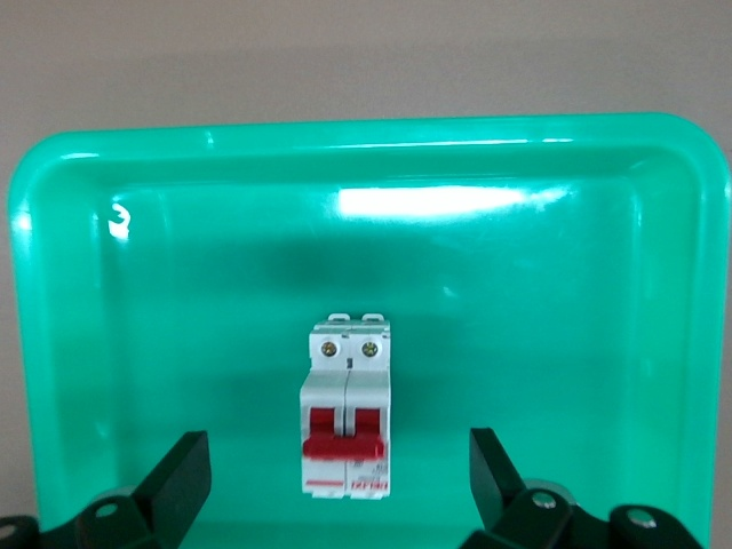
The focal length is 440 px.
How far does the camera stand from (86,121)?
229 mm

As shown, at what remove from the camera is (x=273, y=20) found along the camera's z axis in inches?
8.59

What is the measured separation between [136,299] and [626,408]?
0.268 m

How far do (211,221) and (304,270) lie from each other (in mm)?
56

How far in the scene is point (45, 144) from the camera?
202 mm

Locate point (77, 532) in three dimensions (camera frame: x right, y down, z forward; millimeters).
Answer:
(-64, 57, 97)

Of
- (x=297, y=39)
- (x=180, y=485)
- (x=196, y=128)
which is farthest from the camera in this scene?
(x=297, y=39)

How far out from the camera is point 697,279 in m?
0.198

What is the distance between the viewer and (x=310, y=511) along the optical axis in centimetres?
24.9

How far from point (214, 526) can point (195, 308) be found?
5.06 inches

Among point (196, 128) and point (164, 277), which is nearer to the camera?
point (196, 128)

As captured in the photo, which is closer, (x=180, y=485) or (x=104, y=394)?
(x=180, y=485)

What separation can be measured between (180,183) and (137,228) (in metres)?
0.035

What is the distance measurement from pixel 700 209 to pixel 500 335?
0.105 metres

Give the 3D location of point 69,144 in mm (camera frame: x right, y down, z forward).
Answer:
(-138, -61, 202)

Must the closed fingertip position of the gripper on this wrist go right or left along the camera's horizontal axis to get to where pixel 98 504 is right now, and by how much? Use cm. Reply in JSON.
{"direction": "left", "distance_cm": 5.3}

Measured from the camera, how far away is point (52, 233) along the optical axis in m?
0.216

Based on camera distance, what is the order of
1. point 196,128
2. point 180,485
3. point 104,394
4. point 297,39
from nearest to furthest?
point 180,485 → point 196,128 → point 297,39 → point 104,394

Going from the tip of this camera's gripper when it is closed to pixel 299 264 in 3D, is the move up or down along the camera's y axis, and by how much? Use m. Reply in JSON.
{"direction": "up", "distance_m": 0.066}

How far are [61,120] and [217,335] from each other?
0.456 feet

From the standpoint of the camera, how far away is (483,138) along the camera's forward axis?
0.192m

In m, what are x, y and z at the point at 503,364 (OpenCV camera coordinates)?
(0.071, 0.046, 0.233)

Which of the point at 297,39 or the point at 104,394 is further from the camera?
the point at 104,394

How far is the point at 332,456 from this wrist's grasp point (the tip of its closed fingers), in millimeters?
14

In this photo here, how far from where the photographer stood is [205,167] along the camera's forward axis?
0.694ft

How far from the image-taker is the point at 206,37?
0.724 ft

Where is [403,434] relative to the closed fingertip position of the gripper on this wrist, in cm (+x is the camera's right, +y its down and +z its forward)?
(3.0, 2.6, 7.7)
